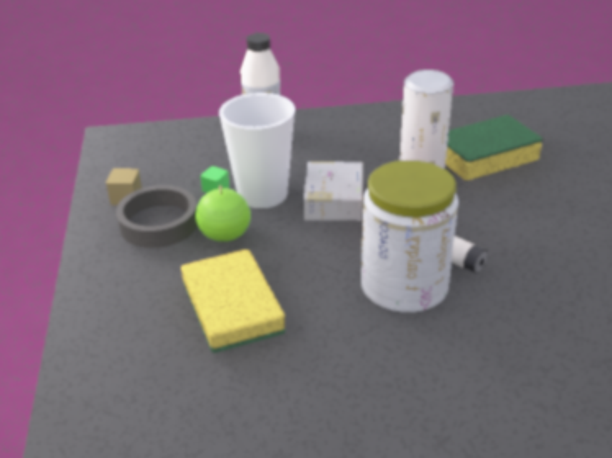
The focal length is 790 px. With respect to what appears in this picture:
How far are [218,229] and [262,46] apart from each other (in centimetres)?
26.6

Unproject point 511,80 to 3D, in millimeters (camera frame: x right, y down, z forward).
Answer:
(714, -515, 2802)

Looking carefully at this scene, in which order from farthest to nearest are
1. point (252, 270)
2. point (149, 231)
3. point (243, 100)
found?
1. point (243, 100)
2. point (149, 231)
3. point (252, 270)

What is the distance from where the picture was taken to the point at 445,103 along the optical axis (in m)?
0.893

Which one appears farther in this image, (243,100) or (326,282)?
(243,100)

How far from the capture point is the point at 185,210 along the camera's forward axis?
93.2 centimetres

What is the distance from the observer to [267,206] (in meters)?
0.935

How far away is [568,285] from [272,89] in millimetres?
438

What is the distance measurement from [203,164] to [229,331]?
0.343m

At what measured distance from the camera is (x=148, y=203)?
3.074 ft

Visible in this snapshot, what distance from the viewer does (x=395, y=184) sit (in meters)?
0.734

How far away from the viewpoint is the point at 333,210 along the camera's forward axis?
90.3 cm

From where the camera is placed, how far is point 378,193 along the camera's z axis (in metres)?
0.721

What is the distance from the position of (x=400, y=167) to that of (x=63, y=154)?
6.307 ft

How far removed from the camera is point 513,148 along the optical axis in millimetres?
974

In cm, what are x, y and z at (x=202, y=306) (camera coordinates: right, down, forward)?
(-10.0, 7.5, 75.8)
